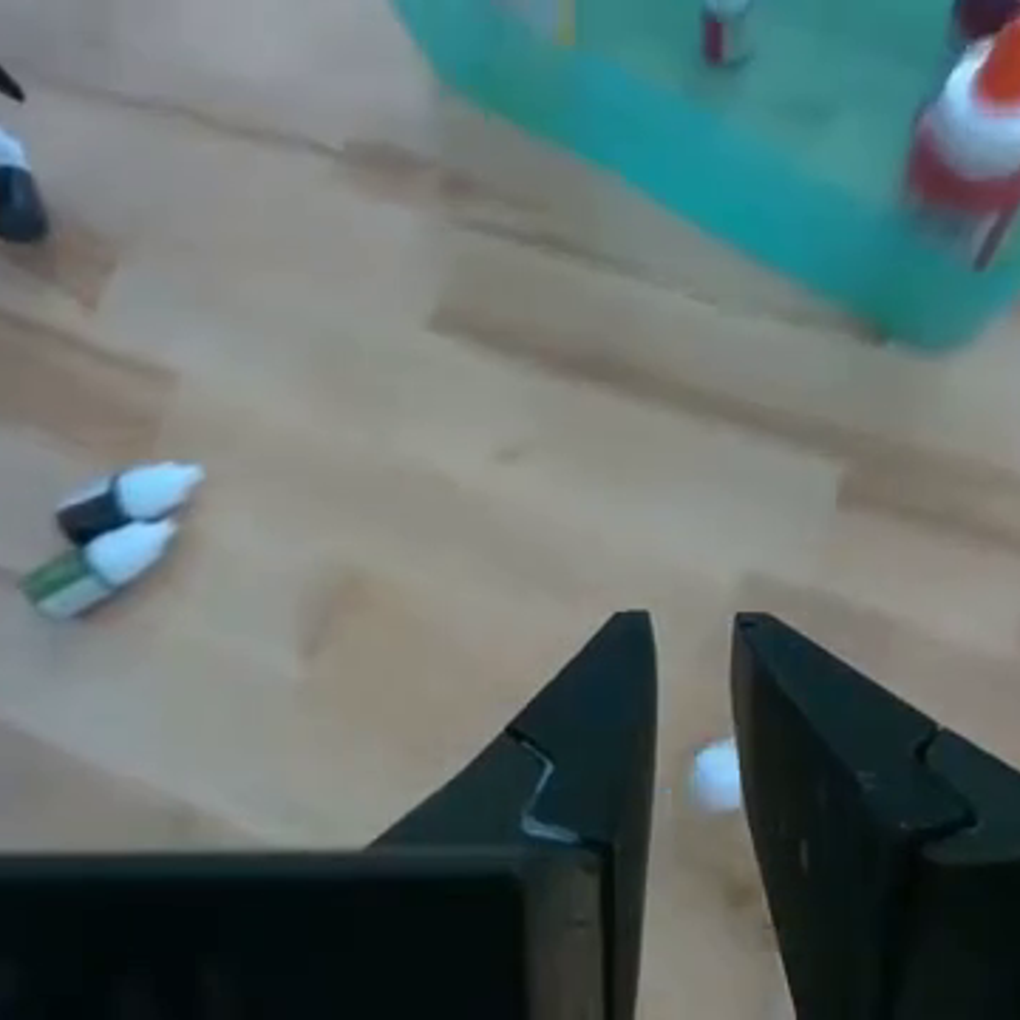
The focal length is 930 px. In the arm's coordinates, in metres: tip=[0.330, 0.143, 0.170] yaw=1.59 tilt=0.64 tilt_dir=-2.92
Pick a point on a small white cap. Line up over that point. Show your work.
Small white cap: at (715, 772)
Going straight down, the gripper lands at: (746, 724)
Error right in the image ≈ -0.008 m
Error up in the image ≈ -0.014 m
Image right, in the arm's axes = (cos(yaw), sin(yaw)) = (cos(1.59), sin(1.59)) = (-0.019, 1.000)
Image up, in the arm's axes = (-sin(yaw), cos(yaw)) = (-1.000, -0.019)
Move = error right * image right + error up * image up = -0.008 * (-0.019, 1.000) + (-0.014) * (-1.000, -0.019) = (0.014, -0.008) m
New position = tip + move = (0.330, 0.143) + (0.014, -0.008) = (0.344, 0.135) m
Length of the move = sqrt(0.014^2 + (-0.008)^2) = 0.016 m
Lined up before moving (within 0.02 m)? 0.016 < 0.02, so yes
